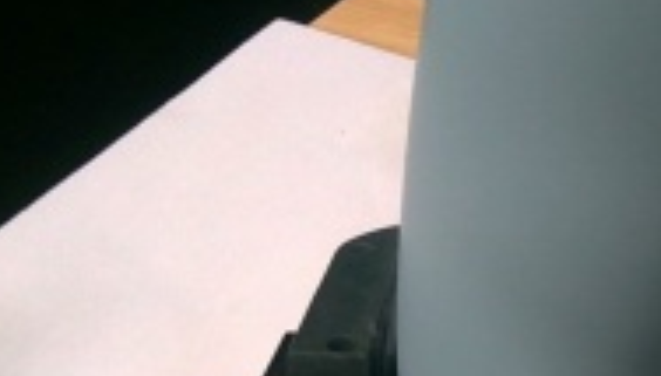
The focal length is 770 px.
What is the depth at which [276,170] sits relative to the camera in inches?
20.65

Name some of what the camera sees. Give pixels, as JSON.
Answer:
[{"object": "brush", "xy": [652, 166]}]

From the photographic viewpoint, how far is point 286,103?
58.1 cm

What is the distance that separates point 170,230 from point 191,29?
0.892 m

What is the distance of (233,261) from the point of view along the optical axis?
47.1 cm

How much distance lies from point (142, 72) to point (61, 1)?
0.163m

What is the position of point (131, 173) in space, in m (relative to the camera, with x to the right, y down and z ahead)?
(-0.135, -0.008, 0.578)

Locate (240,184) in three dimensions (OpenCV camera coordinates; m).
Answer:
(-0.056, -0.001, 0.526)

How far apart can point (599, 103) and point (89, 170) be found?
1.919 feet

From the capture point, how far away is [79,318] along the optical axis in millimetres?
479

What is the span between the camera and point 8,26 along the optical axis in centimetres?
113.2

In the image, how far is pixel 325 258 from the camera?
446 mm

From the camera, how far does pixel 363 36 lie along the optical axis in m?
0.655

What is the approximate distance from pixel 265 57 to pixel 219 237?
0.654 ft

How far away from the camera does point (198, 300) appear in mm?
456
